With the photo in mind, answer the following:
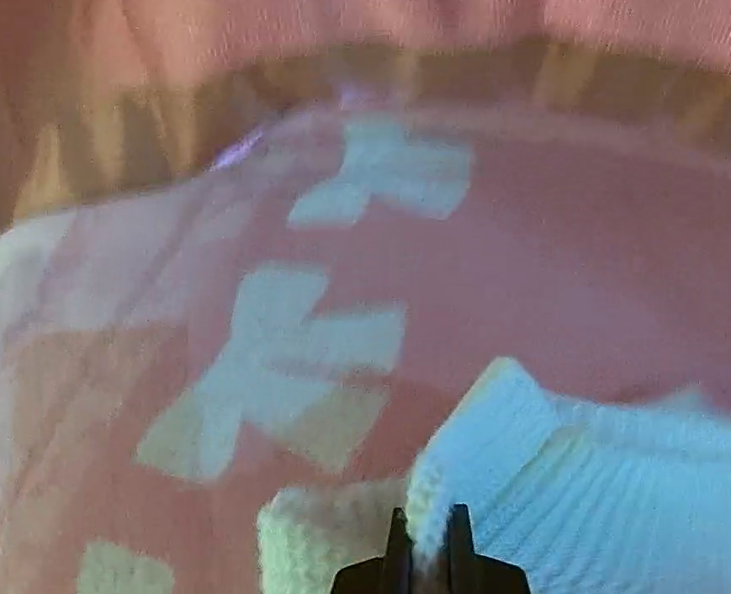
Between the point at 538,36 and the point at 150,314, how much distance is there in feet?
0.86

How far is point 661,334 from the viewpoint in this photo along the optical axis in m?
0.20

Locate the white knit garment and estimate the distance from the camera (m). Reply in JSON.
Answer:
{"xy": [727, 582], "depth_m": 0.112}

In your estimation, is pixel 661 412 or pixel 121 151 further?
pixel 121 151

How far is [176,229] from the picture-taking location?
0.952 feet

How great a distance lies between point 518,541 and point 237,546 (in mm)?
93

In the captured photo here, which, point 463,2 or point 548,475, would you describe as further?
point 463,2

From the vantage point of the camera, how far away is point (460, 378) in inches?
7.66

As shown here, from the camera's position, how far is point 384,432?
0.18 meters

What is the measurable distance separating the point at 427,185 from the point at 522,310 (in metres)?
0.11

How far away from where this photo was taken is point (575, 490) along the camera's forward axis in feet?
0.47

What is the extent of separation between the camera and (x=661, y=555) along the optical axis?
0.403 feet

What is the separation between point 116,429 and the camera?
198 mm

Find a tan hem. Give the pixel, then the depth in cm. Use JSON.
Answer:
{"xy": [516, 69], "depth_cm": 28.7}

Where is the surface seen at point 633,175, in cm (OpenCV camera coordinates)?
(16.2, -8.2, 28.3)

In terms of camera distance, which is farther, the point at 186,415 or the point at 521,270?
the point at 521,270

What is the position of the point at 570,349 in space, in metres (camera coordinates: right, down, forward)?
(0.084, 0.020, 0.199)

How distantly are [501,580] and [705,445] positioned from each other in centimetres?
11.5

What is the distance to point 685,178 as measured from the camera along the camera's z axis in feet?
0.91
